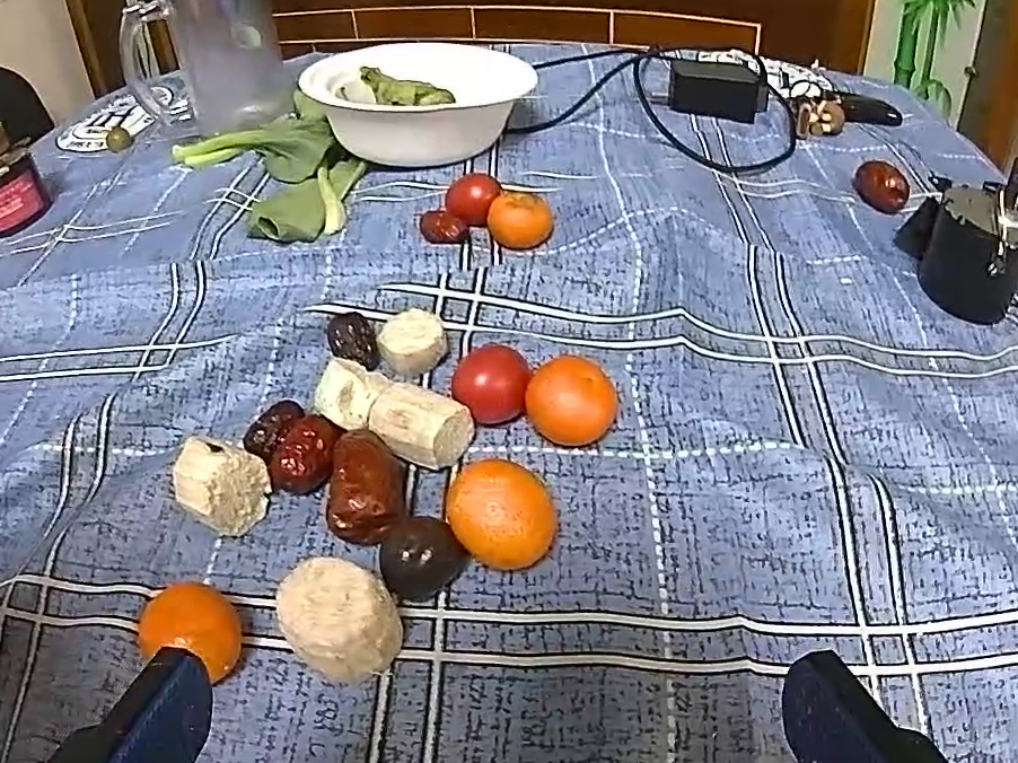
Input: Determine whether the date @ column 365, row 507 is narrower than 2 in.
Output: yes
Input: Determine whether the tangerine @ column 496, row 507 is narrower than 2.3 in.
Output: yes
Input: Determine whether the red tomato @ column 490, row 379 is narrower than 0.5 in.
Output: no
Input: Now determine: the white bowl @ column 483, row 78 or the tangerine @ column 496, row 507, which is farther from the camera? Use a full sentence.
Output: Between the white bowl @ column 483, row 78 and the tangerine @ column 496, row 507, the one lying at greater depth is the white bowl.
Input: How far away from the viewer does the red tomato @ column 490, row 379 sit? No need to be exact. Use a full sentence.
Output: Seen from the camera, the red tomato @ column 490, row 379 lies at a depth of 26 cm.
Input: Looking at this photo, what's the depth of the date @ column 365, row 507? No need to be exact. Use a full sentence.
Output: From the viewpoint of this photo, the date @ column 365, row 507 is 22 cm away.
